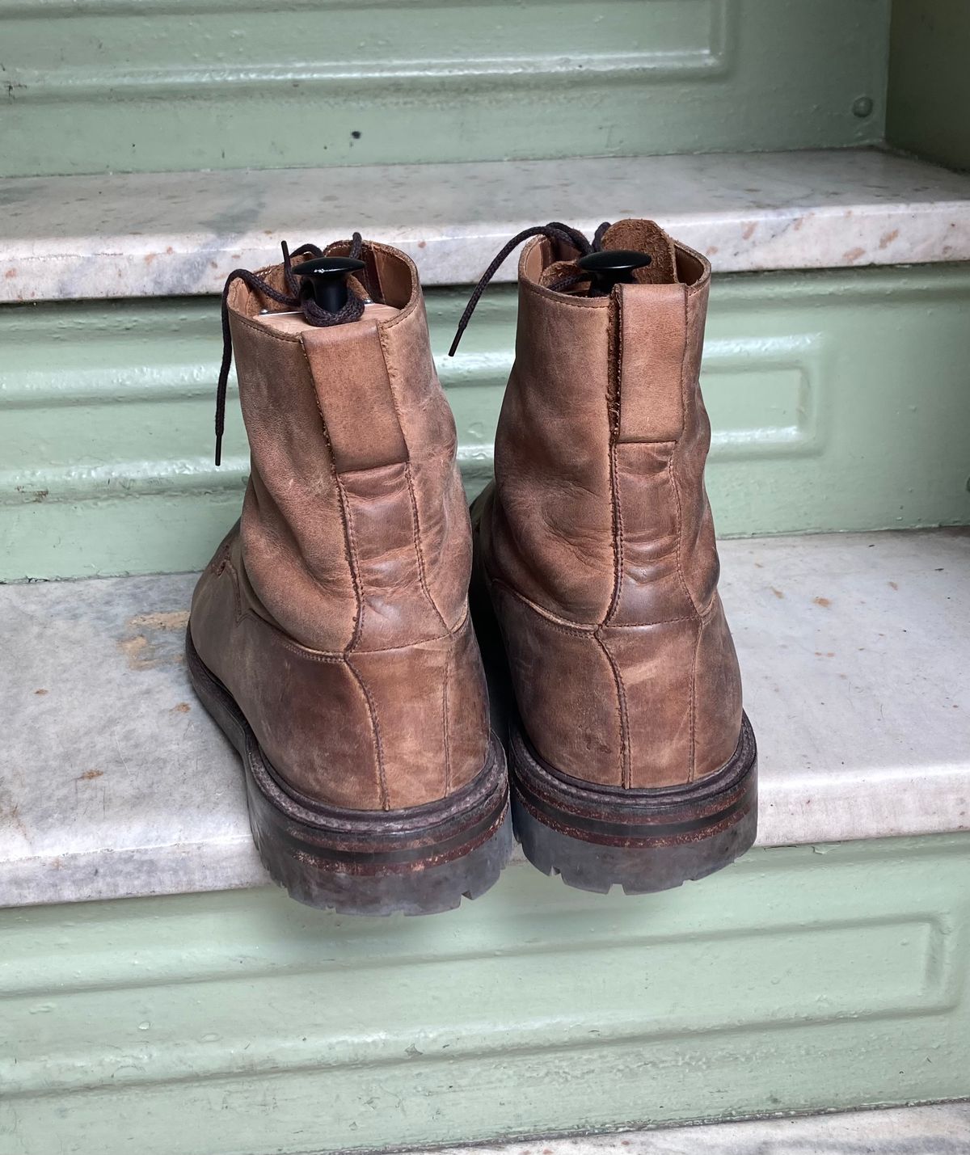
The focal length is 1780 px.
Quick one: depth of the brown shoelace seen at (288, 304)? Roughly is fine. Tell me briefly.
Close to 58 cm.
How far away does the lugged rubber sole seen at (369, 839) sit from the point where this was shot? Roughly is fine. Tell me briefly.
Close to 58 cm.
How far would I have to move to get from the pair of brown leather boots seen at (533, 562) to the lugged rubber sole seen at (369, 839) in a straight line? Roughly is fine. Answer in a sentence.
That's roughly 11 cm.
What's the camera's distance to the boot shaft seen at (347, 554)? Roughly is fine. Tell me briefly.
Somewhere near 57 cm.
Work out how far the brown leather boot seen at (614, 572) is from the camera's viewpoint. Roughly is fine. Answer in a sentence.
I'd say 58 cm.
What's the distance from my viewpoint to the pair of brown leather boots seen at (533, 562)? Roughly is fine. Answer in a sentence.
It's 61 cm away.
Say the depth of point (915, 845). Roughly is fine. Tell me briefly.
67 cm, roughly.
